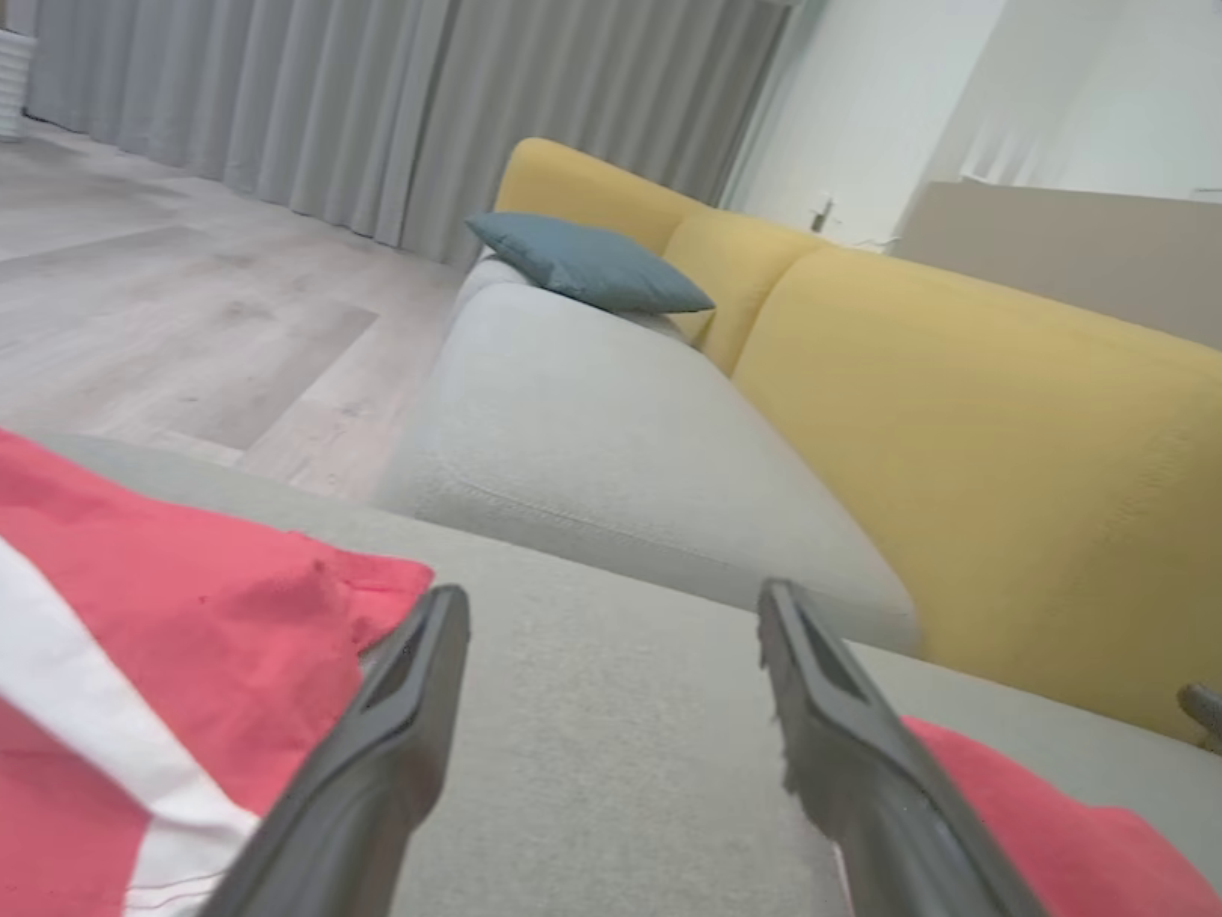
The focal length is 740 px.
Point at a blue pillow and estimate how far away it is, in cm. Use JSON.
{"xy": [584, 263], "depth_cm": 165.5}
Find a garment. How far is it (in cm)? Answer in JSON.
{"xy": [121, 632], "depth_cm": 23.4}
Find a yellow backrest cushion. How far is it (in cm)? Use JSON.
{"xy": [1100, 484], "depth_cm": 67.2}
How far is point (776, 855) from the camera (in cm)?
29.8
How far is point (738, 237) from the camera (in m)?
1.959
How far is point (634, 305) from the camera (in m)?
1.749
